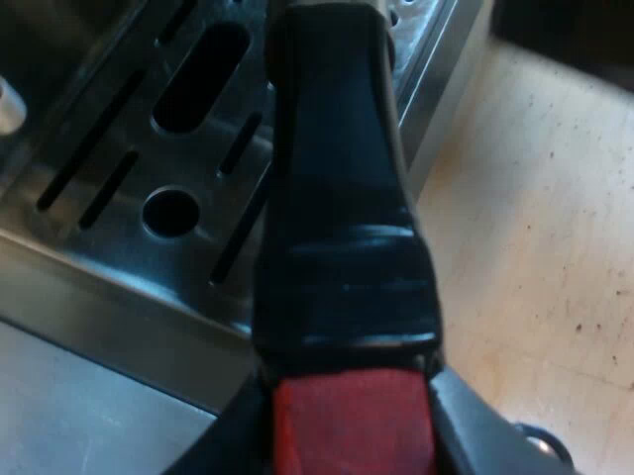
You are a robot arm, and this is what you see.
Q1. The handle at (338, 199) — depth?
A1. 0.092 m

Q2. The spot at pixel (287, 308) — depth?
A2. 0.084 m

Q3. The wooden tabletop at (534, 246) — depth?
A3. 0.265 m

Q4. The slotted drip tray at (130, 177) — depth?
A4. 0.202 m

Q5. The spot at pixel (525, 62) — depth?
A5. 0.307 m

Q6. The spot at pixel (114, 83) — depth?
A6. 0.217 m

